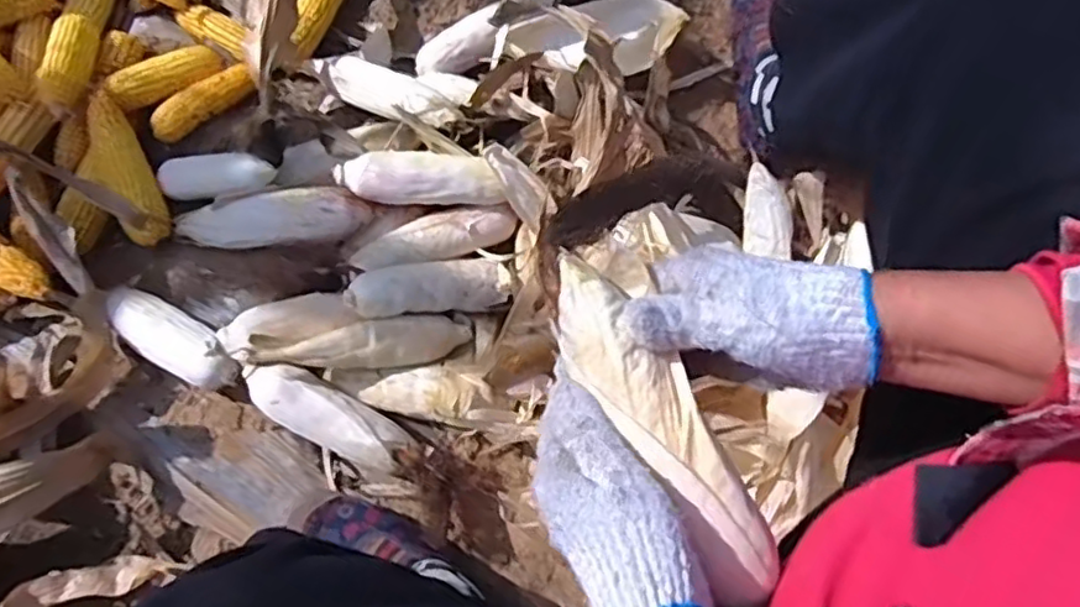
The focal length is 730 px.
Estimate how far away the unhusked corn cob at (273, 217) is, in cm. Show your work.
Edges: (174, 225), (373, 211)
True size ~ 22.6 cm
Size in the image = sqrt((373 - 174)**2 + (225 - 211)**2) = 199 px
Distance = focal length * true size / size in the image = 730 * 22.6 / 199 = 82.9 cm
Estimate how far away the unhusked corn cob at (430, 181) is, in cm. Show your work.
Edges: (334, 178), (499, 178)
True size ~ 17.9 cm
Size in the image = 499 - 334 = 165 px
Distance = focal length * true size / size in the image = 730 * 17.9 / 165 = 79.2 cm
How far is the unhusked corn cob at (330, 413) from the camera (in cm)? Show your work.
Edges: (242, 371), (398, 462)
True size ~ 18.5 cm
Size in the image = sqrt((398 - 242)**2 + (462 - 371)**2) = 181 px
Distance = focal length * true size / size in the image = 730 * 18.5 / 181 = 74.6 cm
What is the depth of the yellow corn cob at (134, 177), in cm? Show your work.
Edges: (90, 95), (161, 240)
True size ~ 18.8 cm
Size in the image = sqrt((161 - 90)**2 + (240 - 95)**2) = 161 px
Distance = focal length * true size / size in the image = 730 * 18.8 / 161 = 85.2 cm
